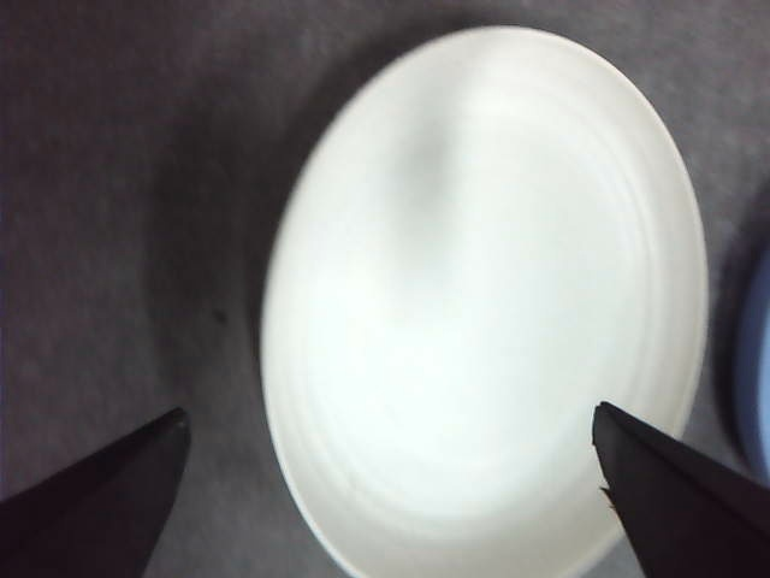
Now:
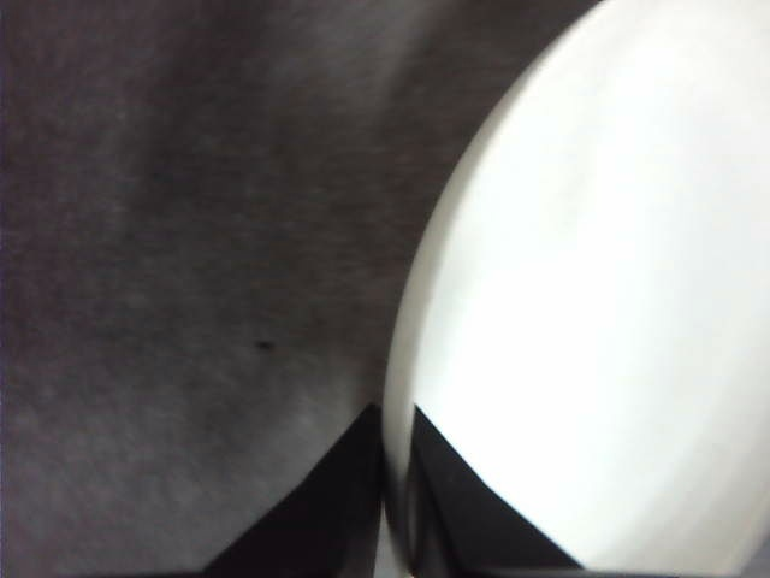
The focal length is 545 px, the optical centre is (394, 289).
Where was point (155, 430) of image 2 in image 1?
[132, 382]
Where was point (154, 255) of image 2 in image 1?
[135, 243]
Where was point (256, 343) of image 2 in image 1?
[213, 313]
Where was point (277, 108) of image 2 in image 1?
[229, 137]
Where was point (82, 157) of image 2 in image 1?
[83, 168]
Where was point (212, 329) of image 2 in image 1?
[178, 302]
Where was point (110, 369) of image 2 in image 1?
[97, 330]
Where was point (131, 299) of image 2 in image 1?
[116, 275]
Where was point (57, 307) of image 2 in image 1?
[59, 279]
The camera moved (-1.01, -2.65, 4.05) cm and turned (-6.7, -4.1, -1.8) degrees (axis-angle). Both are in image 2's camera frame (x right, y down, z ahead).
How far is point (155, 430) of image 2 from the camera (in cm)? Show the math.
Match in image 1: (132, 382)
Lens distortion: small
With the camera's turn undone = (132, 382) rotated by (6.7, 4.1, 1.8) degrees = (180, 308)
Disparity in y = 308 - 430 = -122 px
Pixels from centre = 308 - 289 = 19 px
Depth = (focal length * move down - pixels from centre * move ahead) / disparity = (545 * (-2.65) - 19 * 4.05) / (-122) = (-1444.25 - 76.95) / (-122) = -1521.2 / (-122) = 12.5 cm
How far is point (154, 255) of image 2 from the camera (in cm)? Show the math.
Match in image 1: (135, 243)
Lens distortion: small
With the camera's turn undone = (135, 243) rotated by (6.7, 4.1, 1.8) degrees = (180, 173)
Disparity in y = 173 - 255 = -82 px
Pixels from centre = 173 - 289 = -116 px
Depth = (focal length * move down - pixels from centre * move ahead) / disparity = (545 * (-2.65) - (-116) * 4.05) / (-82) = (-1444.25 - (-469.8)) / (-82) = -974.45 / (-82) = 11.9 cm
